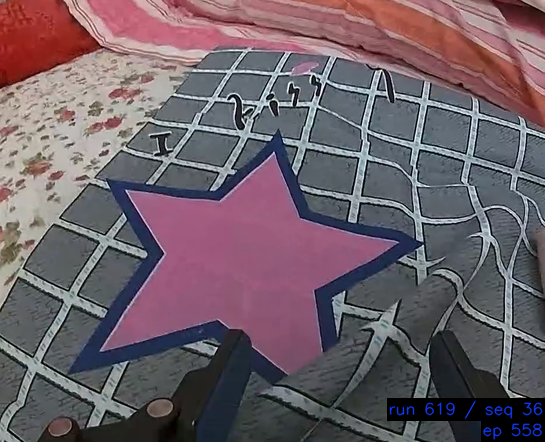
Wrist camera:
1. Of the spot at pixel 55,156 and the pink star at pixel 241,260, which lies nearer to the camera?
the pink star at pixel 241,260
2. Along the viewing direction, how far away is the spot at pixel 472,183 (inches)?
approximately 9.5 inches
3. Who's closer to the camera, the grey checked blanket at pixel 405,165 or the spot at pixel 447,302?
the spot at pixel 447,302
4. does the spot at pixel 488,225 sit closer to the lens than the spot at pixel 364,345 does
no
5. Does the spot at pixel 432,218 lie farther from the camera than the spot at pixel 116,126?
no
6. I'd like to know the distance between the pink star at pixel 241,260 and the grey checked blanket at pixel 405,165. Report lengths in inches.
approximately 5.6 inches
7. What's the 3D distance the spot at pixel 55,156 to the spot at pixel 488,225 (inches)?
approximately 12.2 inches
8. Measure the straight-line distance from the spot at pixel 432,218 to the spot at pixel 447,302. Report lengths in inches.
approximately 3.3 inches
